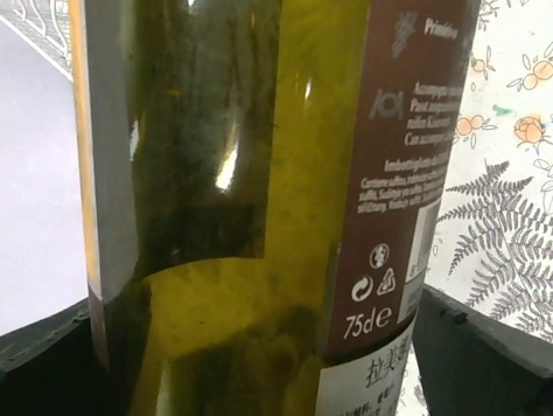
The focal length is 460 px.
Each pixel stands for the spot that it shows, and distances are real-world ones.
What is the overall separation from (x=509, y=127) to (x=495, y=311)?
0.14 meters

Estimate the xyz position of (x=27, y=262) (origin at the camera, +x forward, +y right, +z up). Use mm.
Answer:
(565, -312, -68)

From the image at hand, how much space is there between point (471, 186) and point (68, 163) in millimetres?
525

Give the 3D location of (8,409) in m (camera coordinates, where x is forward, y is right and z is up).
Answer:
(0.074, -0.045, -0.034)

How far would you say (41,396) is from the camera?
85mm

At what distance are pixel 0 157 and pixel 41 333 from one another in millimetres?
560

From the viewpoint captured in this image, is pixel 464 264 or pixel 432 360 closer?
pixel 432 360

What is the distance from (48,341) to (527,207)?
0.33m

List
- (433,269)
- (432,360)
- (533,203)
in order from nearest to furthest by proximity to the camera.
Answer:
(432,360), (533,203), (433,269)

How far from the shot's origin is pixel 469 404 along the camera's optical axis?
99 mm

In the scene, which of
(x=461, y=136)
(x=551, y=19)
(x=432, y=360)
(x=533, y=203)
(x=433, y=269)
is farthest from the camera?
(x=433, y=269)

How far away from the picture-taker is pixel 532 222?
1.062ft

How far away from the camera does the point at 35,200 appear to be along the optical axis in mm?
588

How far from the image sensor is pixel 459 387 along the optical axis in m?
0.10

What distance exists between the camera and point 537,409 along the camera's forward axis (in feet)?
0.24

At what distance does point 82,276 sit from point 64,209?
0.09 m

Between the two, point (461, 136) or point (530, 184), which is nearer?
point (530, 184)

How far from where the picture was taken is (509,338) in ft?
0.31

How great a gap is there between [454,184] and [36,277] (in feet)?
1.65

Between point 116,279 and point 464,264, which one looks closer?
point 116,279

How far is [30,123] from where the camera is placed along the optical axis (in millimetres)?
602

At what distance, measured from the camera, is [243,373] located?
0.247 feet

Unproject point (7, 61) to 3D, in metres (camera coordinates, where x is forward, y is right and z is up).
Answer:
(0.595, -0.347, 0.188)
